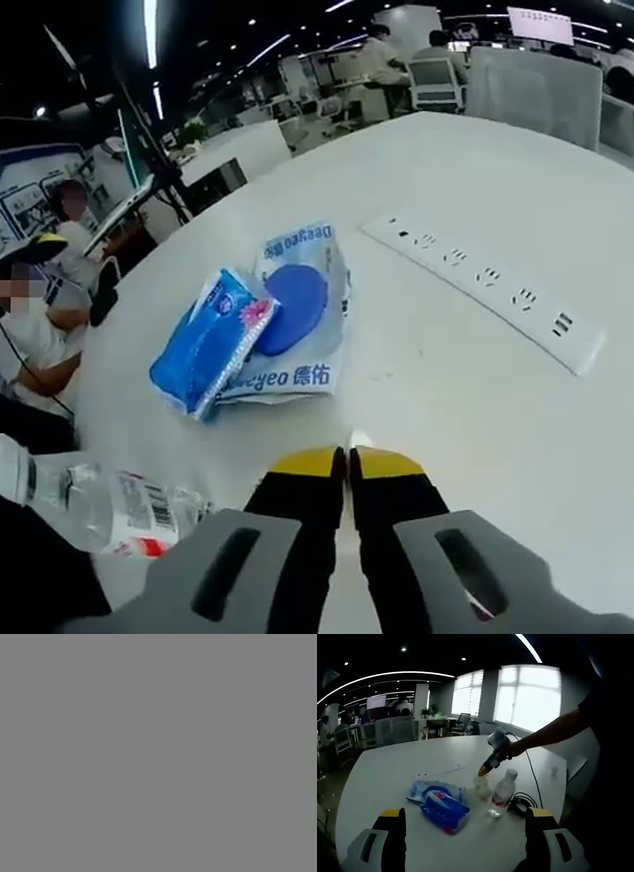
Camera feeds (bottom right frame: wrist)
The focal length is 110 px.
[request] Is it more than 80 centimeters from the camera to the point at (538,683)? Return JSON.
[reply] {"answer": true}
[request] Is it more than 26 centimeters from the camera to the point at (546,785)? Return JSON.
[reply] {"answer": true}
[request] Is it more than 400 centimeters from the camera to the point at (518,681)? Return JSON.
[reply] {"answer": false}
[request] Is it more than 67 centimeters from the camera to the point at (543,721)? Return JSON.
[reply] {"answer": true}
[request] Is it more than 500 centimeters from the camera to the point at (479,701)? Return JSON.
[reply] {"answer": false}
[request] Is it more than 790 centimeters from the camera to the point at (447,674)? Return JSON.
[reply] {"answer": false}
